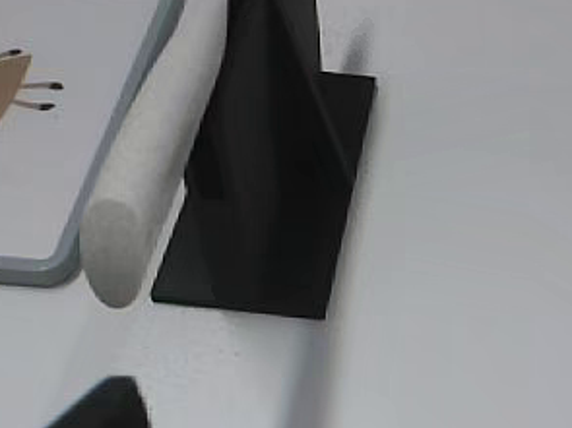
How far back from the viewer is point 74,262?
17.69 inches

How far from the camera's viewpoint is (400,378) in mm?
397

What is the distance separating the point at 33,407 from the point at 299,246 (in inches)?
5.16

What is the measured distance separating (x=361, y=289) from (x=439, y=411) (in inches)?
2.77

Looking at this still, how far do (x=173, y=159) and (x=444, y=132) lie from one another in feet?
0.750

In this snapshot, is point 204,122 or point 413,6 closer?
point 204,122

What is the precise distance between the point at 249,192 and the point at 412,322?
0.094m

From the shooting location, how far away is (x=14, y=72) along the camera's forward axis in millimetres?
532

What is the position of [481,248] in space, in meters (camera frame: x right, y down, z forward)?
(0.091, 0.016, 0.437)

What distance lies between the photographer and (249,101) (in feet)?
1.225

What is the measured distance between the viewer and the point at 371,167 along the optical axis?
477 millimetres

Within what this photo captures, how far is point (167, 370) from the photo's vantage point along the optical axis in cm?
41.0

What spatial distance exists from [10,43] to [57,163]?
9.9 centimetres

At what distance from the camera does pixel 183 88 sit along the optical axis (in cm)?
30.8

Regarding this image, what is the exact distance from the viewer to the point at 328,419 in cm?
38.7

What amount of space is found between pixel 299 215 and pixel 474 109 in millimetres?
117

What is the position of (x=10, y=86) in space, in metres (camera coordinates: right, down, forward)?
(-0.142, -0.066, 0.525)

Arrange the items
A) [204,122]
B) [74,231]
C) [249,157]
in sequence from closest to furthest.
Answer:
[204,122] → [249,157] → [74,231]

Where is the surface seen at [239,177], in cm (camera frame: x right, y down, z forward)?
(-1.8, -1.4, 37.0)

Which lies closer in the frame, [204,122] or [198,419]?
[204,122]

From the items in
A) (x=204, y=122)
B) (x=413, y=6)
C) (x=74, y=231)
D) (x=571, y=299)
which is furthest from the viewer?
(x=413, y=6)

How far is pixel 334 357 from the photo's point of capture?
406 millimetres

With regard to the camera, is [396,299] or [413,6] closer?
[396,299]
